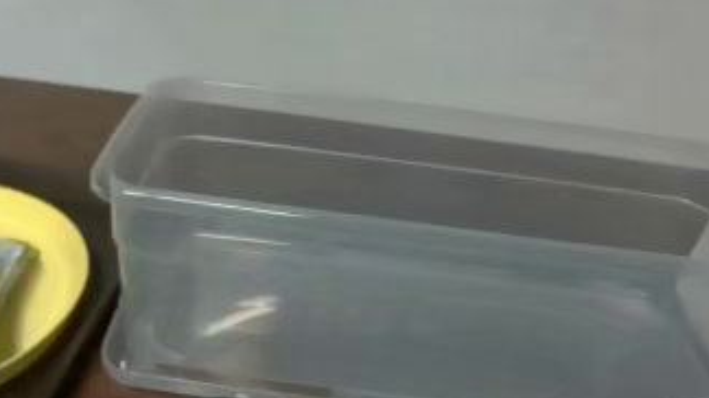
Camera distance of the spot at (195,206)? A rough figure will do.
Roughly 11in from the viewpoint.
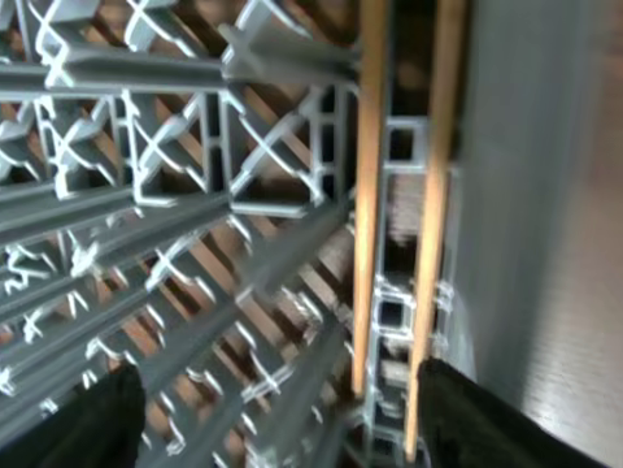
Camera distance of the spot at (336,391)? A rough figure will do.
Roughly 8in from the viewpoint.
